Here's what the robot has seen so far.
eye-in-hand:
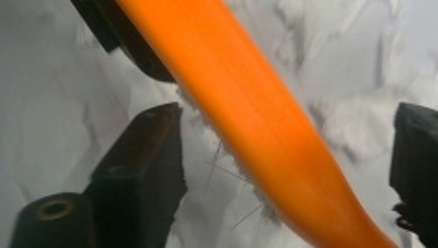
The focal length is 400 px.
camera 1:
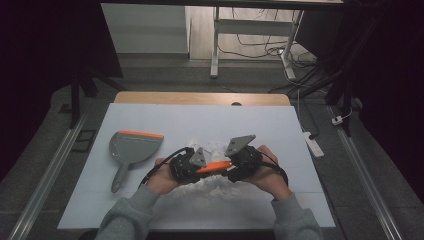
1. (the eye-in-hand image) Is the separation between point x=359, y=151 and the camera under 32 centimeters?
yes
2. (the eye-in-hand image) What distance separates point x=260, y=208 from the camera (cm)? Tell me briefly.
The estimated depth of point x=260, y=208 from the camera is 19.7 centimeters.
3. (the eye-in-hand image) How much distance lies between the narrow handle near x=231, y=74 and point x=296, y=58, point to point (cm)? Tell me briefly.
The distance from the narrow handle near x=231, y=74 to point x=296, y=58 is 16.1 centimeters.
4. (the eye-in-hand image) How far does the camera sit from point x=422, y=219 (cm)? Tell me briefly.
Looking through the camera, point x=422, y=219 is about 8.6 centimeters away.
